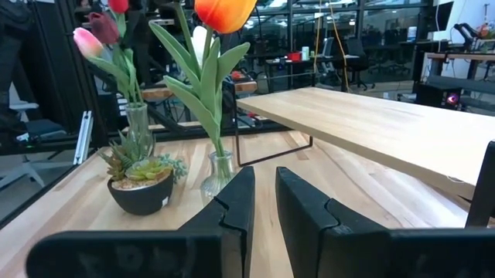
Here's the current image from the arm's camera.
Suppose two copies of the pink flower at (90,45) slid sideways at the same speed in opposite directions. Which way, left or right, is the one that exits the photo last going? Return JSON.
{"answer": "right"}
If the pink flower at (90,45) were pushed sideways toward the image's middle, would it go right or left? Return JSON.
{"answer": "right"}
